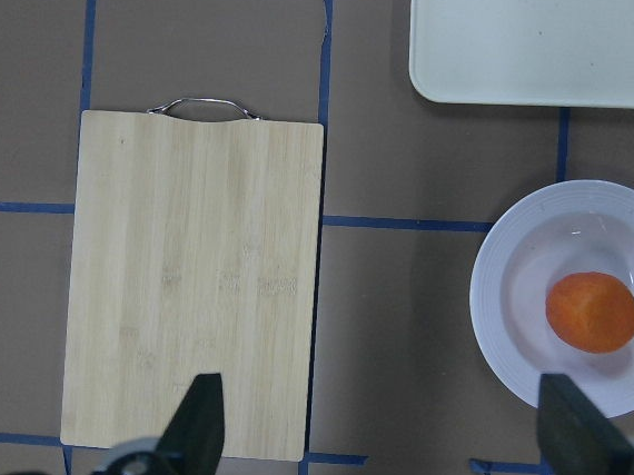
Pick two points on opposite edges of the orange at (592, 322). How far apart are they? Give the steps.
Real size ~ 7.1 cm
Edge pixels: (592, 271), (592, 352)
Size in the image = 352 - 271 = 81 px
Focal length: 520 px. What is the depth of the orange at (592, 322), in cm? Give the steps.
Depth = focal length * real size / size in the image = 520 * 7.1 / 81 = 45.6 cm
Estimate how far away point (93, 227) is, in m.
0.52
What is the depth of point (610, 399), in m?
0.49
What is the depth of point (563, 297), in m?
0.47
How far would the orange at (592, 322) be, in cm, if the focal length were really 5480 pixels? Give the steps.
Depth = focal length * real size / size in the image = 5480 * 7.1 / 81 = 480.3 cm
